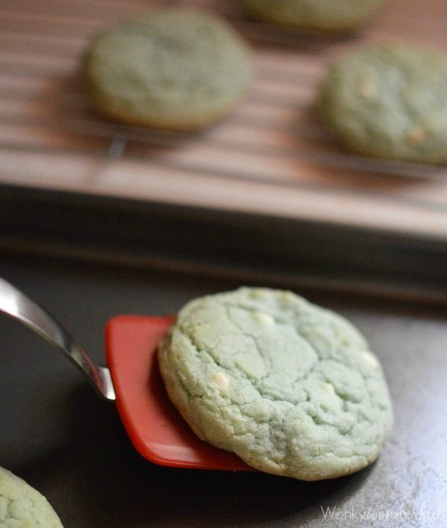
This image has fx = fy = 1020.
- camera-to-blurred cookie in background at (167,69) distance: 430 mm
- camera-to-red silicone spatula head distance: 325 mm
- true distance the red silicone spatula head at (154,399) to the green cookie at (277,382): 40 mm
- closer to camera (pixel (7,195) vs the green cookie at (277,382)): The green cookie at (277,382)
